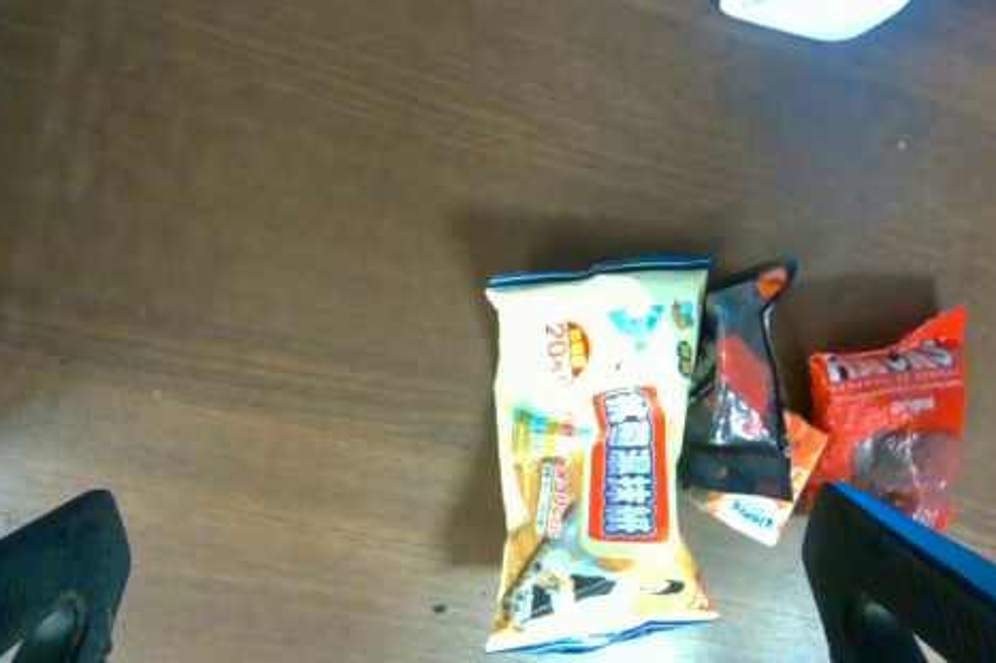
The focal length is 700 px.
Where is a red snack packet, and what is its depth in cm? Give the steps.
Pixel: (888, 393)
Endpoints: (812, 416), (961, 419)
Size in the image = √((961 − 812)² + (419 − 416)²) = 149 px
Actual size ≈ 8.4 cm
Distance from the camera = focal length × actual size / size in the image = 700 × 8.4 / 149 = 39.5 cm
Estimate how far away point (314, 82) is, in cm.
38.0
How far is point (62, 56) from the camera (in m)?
0.36
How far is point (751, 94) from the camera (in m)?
0.41
